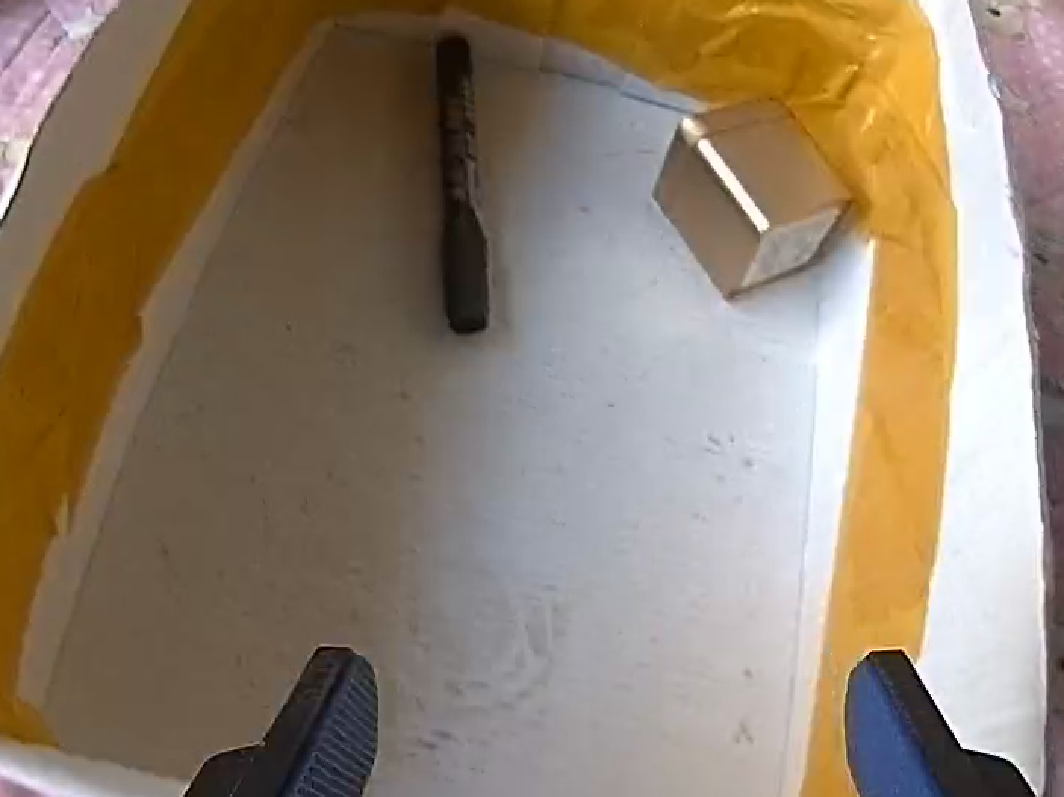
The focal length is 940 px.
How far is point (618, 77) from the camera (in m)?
0.362
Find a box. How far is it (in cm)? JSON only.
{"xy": [745, 188], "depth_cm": 30.0}
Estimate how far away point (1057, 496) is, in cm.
32.8
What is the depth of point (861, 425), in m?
0.282
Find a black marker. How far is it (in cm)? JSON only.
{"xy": [459, 133], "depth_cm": 32.4}
